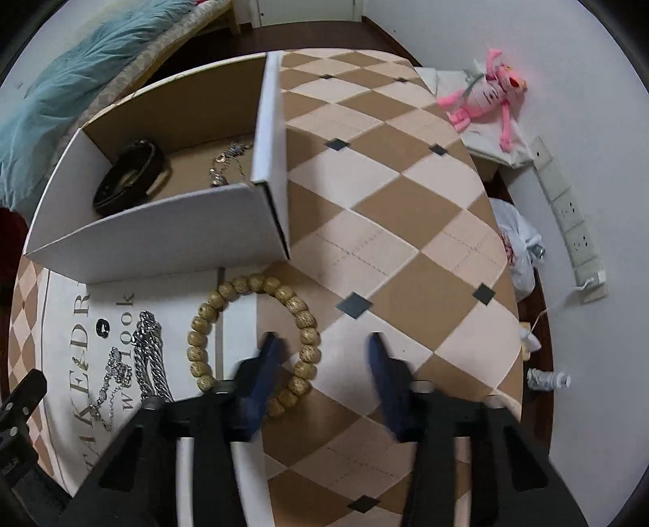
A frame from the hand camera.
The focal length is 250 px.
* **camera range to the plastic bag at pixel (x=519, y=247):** 0.426 m.
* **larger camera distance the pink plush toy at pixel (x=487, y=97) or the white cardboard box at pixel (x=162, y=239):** The pink plush toy.
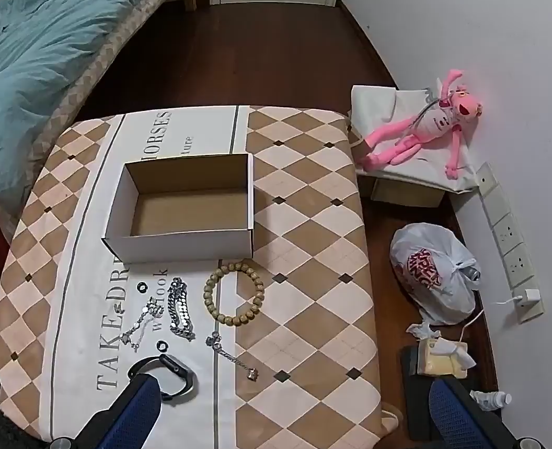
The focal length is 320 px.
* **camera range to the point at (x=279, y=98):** 1.333 m.
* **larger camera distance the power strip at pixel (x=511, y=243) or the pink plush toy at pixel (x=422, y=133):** The pink plush toy.
